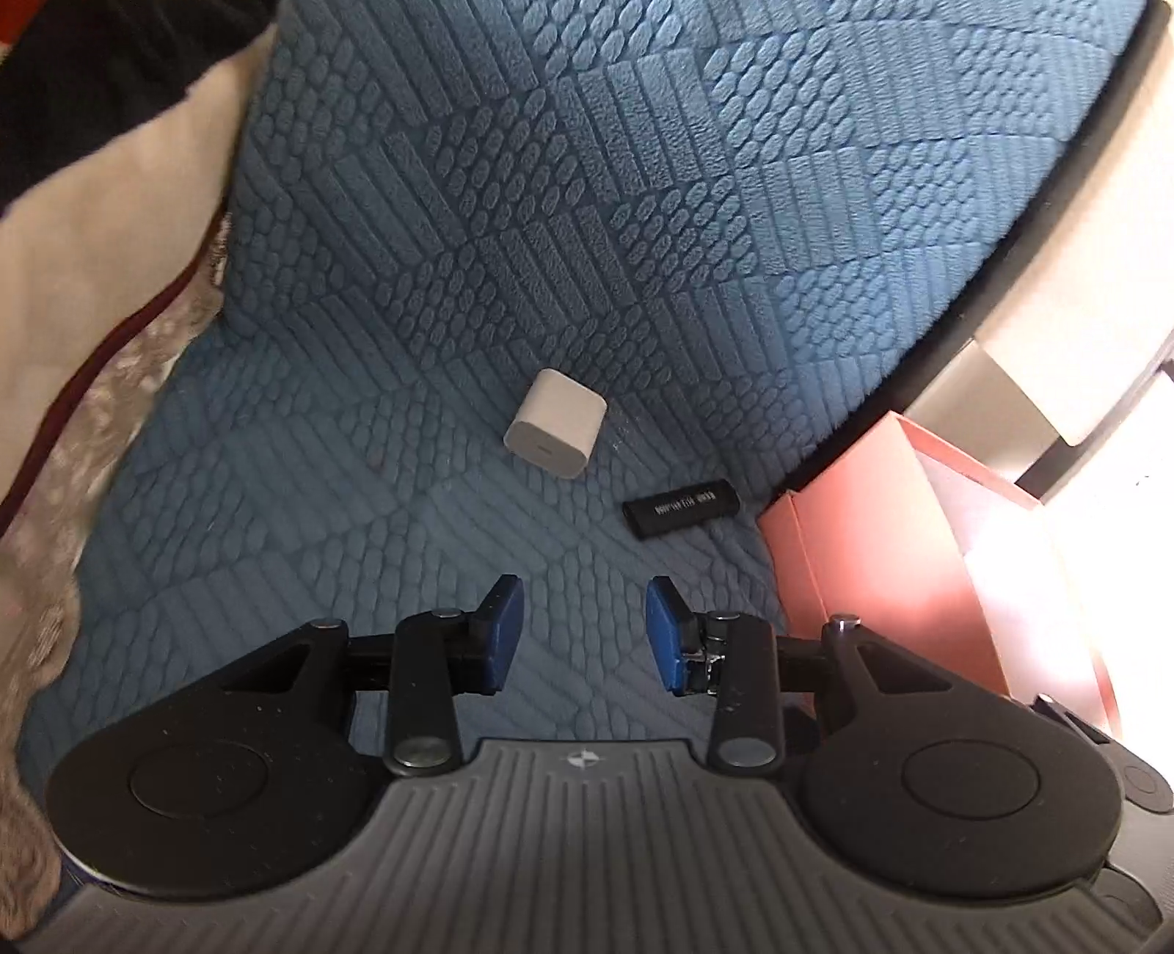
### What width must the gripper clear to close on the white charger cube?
approx. 4.3 cm

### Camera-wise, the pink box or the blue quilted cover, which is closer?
the blue quilted cover

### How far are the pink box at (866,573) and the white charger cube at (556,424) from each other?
approx. 18.7 cm

